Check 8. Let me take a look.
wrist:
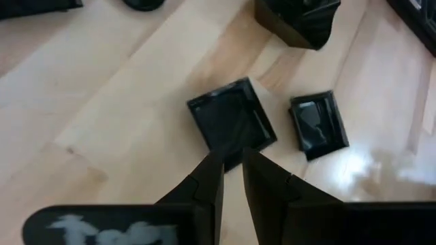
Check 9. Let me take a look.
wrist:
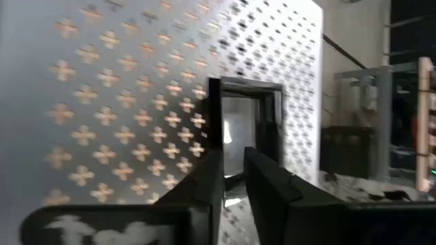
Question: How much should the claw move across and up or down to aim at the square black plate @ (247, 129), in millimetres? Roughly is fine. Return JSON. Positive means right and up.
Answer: {"right_mm": 9, "up_mm": 1}

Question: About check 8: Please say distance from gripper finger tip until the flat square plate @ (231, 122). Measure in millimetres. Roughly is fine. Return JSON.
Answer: {"answer_mm": 78}

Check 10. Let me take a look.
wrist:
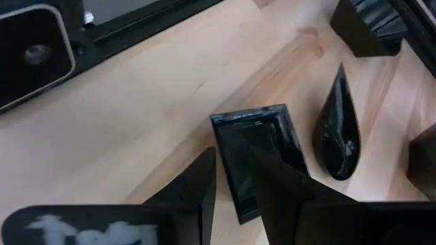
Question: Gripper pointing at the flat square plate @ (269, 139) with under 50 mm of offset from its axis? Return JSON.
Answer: {"answer": true}

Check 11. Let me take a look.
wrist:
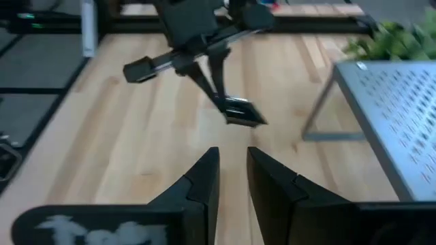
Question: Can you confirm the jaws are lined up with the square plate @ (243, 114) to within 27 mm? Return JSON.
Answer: {"answer": false}

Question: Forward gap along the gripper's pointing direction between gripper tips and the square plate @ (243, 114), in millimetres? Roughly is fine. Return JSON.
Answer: {"answer_mm": 176}

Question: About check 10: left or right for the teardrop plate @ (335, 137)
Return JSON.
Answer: {"answer": "right"}

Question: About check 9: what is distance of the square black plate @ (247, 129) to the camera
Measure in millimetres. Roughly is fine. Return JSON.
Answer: {"answer_mm": 143}

